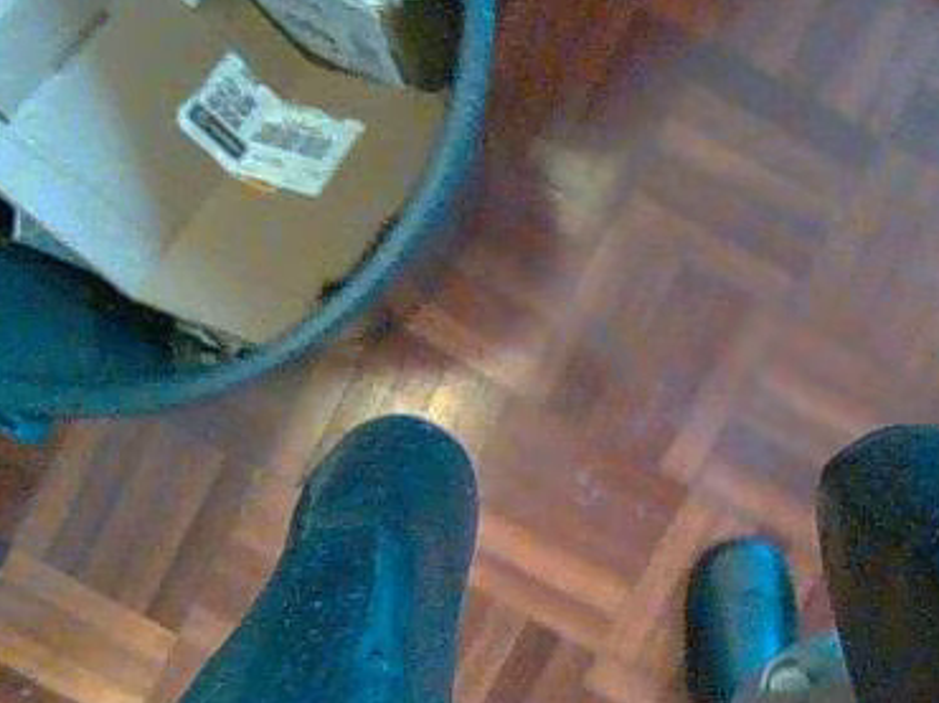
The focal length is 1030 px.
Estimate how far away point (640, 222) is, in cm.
64.2
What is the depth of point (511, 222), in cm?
64.6
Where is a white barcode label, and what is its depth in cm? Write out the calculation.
Location: (265, 138)
Edges: (199, 94), (336, 171)
Size in pixels = sqrt((336 - 199)^2 + (171 - 94)^2) = 157 px
True size: about 7.2 cm
Depth = focal length * true size / size in pixels = 1030 * 7.2 / 157 = 47.2 cm
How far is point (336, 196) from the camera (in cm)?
48.4
